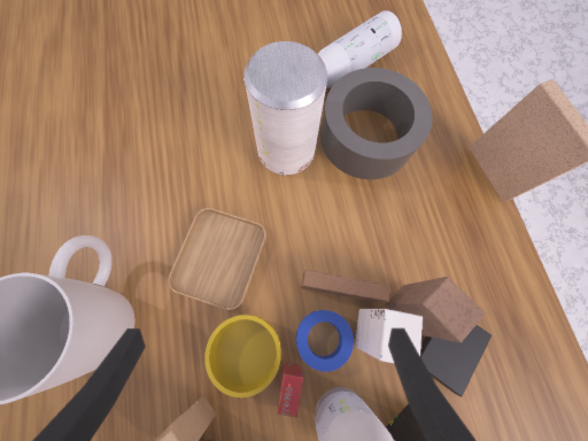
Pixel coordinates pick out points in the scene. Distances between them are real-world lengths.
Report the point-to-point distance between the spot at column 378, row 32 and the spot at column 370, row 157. 6.6 inches
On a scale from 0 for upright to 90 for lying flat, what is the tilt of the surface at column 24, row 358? 4 deg
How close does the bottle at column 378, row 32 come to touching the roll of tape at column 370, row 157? 0.5 inches
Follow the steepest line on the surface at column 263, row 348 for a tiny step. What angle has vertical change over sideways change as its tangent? 0 deg
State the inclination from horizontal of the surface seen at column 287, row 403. 0 deg
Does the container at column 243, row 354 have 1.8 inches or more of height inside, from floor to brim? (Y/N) N
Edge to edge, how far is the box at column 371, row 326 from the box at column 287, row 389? 2.2 inches
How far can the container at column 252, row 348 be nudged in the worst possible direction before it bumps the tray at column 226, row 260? 0.3 inches
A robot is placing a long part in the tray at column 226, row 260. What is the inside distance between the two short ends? 3.5 inches
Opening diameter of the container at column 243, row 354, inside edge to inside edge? 2.3 inches
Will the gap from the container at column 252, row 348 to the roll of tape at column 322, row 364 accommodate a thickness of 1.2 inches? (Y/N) N
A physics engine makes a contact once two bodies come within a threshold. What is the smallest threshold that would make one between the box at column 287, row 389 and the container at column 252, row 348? 0.2 inches
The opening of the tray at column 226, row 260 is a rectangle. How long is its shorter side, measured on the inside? 2.9 inches
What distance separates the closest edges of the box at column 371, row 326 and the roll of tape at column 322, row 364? 0.2 inches
